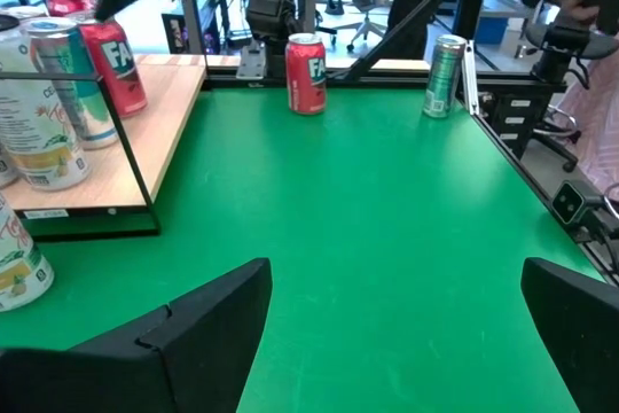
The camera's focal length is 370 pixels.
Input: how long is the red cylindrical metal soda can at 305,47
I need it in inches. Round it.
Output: 5 in
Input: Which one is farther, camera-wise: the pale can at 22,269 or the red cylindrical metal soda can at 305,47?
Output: the red cylindrical metal soda can
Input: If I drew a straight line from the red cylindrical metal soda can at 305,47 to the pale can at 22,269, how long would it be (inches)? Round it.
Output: 18 in
